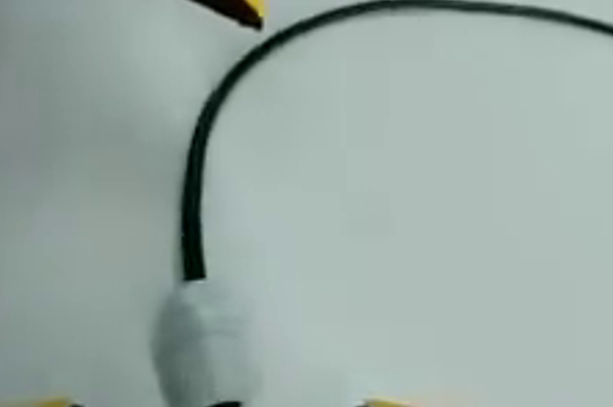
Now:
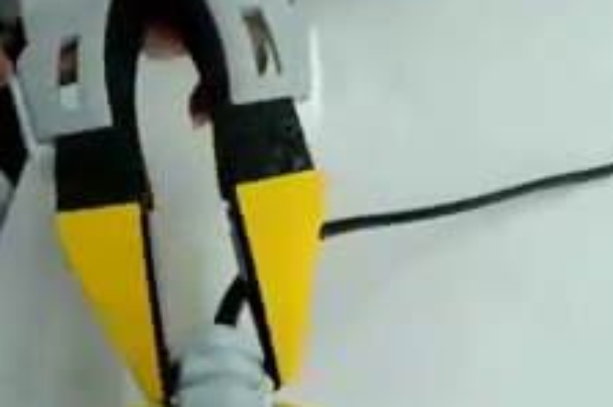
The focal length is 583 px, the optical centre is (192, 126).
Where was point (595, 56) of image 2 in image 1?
out of view
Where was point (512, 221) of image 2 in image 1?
[309, 146]
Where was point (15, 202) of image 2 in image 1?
out of view
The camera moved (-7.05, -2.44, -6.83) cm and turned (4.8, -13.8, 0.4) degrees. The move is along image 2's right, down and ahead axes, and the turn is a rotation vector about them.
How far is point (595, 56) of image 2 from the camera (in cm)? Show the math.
Match in image 1: out of view, so can't triangulate
Depth by eye ≈ 38.6 cm
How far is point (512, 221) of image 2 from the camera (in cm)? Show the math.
Match in image 1: (309, 146)
Lens distortion: too large to triangulate
Depth by eye ≈ 26.2 cm
